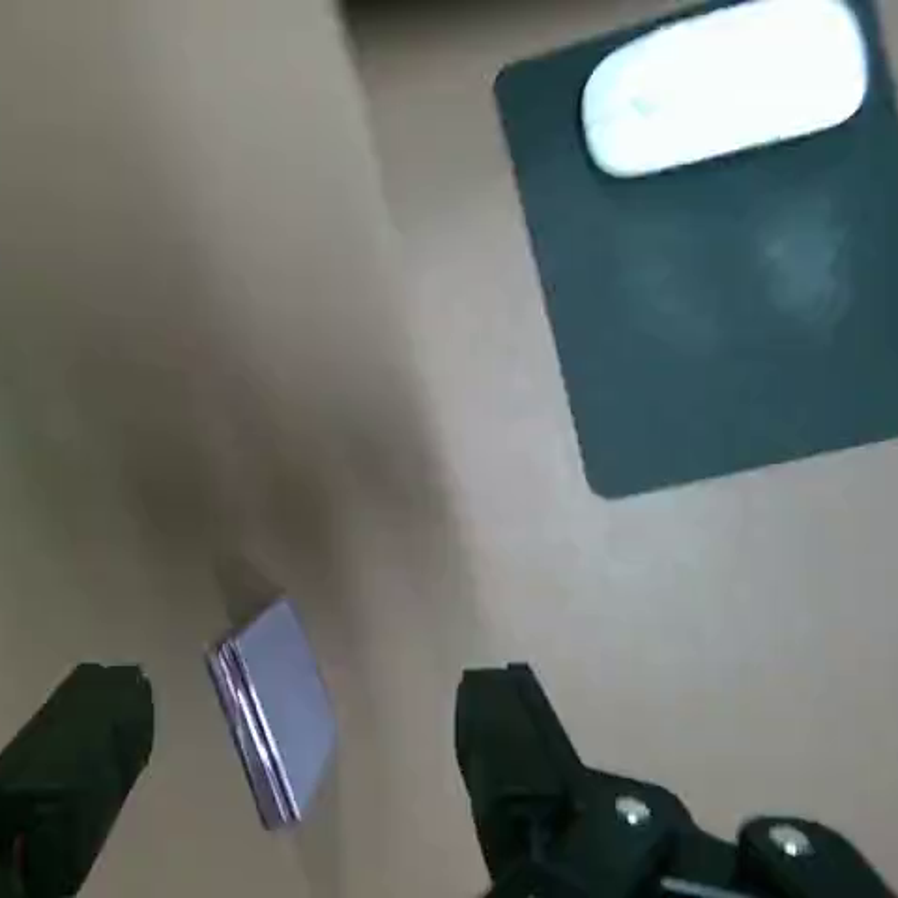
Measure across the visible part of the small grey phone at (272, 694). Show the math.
True size ≈ 7.7 cm
Opposite edges: (247, 623), (311, 805)
Apparent size = sqrt((311 - 247)^2 + (805 - 623)^2) = 193 px
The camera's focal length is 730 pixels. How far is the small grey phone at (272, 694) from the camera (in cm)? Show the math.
Depth = focal length * true size / apparent size = 730 * 7.7 / 193 = 29.1 cm
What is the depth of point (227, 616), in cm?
36.6
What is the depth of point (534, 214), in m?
0.34
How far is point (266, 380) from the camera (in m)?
0.36
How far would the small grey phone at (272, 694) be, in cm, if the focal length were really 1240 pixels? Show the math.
Depth = focal length * true size / apparent size = 1240 * 7.7 / 193 = 49.5 cm
